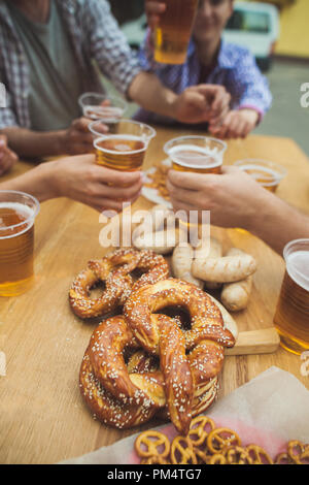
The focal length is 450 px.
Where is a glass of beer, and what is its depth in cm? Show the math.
Pixel: (124, 146)
Endpoints: (98, 163), (152, 128)
Span in the image = sqrt((152 - 98)^2 + (163 - 128)^2) = 64 px
Actual span ≈ 8.9 cm
Depth = focal length * actual span / span in the image = 450 * 8.9 / 64 = 62.6 cm
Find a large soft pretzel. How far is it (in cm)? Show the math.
Pixel: (130, 379)
Endpoints: (84, 354), (197, 414)
Span in the image = sqrt((197 - 84)^2 + (414 - 354)^2) = 128 px
Actual span ≈ 13.1 cm
Depth = focal length * actual span / span in the image = 450 * 13.1 / 128 = 46.1 cm
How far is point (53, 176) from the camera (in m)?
0.636
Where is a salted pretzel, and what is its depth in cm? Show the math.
Pixel: (177, 344)
Endpoints: (163, 280), (187, 430)
Span in the image = sqrt((187 - 163)^2 + (430 - 280)^2) = 152 px
Actual span ≈ 16.5 cm
Depth = focal length * actual span / span in the image = 450 * 16.5 / 152 = 48.8 cm
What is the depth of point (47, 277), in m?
0.623
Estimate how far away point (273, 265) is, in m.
0.683
